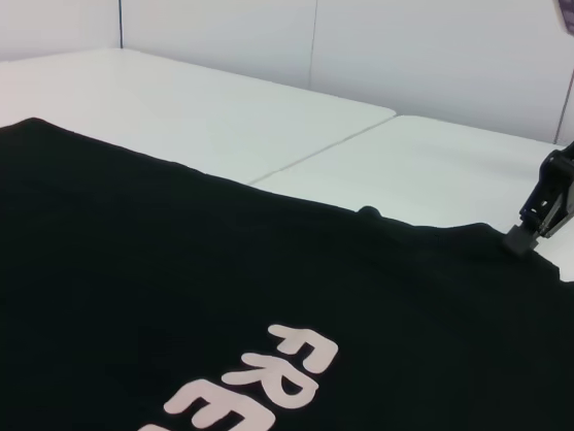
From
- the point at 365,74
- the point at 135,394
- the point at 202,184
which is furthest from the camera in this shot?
the point at 365,74

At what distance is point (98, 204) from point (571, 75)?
636mm

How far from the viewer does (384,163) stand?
28.27 inches

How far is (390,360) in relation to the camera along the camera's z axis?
0.378 m

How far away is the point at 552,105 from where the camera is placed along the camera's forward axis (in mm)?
862

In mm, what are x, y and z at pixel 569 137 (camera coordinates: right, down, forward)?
(377, -104, 863)

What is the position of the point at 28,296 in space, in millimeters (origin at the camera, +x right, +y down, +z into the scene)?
(-168, 53, 405)

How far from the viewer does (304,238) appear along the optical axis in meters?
0.513

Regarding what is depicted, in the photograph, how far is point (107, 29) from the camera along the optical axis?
1.138m

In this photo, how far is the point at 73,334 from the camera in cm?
37.3

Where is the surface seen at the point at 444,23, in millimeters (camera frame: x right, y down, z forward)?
(219, -269, 896)

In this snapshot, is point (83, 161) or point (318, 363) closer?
point (318, 363)

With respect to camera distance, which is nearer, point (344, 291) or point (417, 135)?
point (344, 291)

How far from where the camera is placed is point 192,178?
603 millimetres

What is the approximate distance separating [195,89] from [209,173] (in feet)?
1.143

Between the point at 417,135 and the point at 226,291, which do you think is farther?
the point at 417,135

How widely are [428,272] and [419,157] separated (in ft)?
0.988

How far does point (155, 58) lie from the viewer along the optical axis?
1117 millimetres

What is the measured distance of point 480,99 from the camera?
0.904m

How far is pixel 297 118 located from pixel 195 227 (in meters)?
0.384

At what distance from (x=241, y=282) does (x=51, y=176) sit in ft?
0.821

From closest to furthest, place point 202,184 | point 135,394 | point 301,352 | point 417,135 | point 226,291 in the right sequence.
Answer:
point 135,394
point 301,352
point 226,291
point 202,184
point 417,135

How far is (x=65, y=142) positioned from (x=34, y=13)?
466mm
